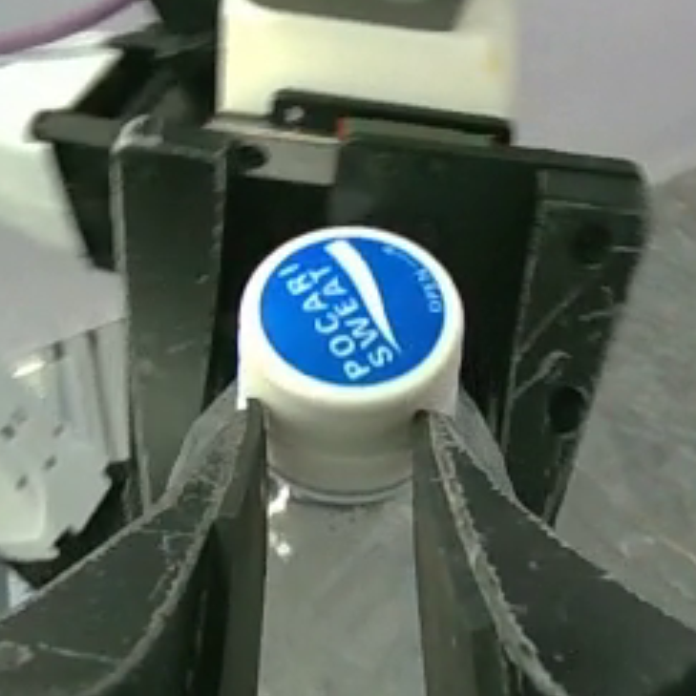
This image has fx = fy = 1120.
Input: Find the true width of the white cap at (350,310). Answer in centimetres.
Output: roughly 2.9 centimetres
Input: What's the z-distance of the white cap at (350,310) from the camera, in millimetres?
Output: roughly 147 millimetres
